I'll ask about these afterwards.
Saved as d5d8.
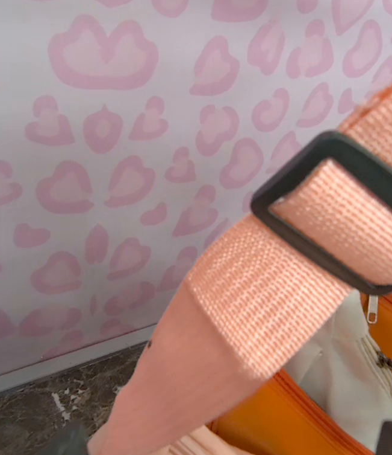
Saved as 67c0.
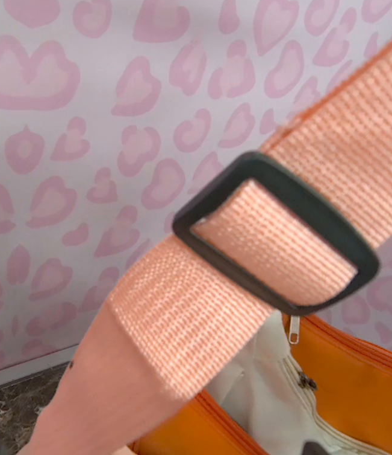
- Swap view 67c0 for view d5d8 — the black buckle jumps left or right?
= right
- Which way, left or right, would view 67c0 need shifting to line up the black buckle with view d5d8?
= right
